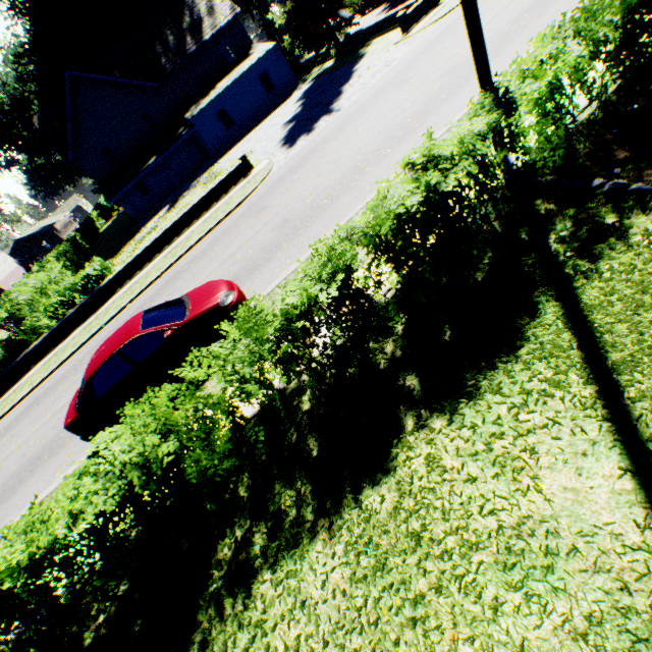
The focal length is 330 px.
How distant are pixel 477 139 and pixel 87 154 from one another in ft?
122

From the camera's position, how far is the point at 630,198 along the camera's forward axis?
4.45 metres

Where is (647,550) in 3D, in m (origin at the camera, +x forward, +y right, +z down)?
(2.51, 2.47, 1.73)

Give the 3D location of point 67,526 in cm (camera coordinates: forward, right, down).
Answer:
(402, -318, 247)

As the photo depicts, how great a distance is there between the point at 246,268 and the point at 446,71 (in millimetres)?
9898

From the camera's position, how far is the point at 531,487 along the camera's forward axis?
316 centimetres

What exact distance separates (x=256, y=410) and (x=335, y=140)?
477 inches

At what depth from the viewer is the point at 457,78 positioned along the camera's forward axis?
10523 mm

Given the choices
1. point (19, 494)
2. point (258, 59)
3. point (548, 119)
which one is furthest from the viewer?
point (258, 59)

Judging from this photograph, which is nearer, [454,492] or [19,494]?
[454,492]

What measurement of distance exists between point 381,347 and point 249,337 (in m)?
2.13

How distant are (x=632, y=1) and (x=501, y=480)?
626cm

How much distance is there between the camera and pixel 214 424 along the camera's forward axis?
4.27m

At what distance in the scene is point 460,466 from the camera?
3.55 meters

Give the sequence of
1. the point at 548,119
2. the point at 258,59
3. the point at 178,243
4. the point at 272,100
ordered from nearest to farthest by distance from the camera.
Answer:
the point at 548,119, the point at 178,243, the point at 258,59, the point at 272,100

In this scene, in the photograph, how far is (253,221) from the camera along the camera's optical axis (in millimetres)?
12836

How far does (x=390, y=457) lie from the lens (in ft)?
13.4

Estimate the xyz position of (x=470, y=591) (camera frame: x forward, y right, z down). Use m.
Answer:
(2.91, 1.29, 2.37)

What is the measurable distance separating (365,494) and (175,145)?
3315cm

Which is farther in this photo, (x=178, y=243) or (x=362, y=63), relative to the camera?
(x=362, y=63)

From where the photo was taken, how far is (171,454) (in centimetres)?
446

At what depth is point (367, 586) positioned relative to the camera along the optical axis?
10.9 feet

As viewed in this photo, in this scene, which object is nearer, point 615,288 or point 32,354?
point 615,288
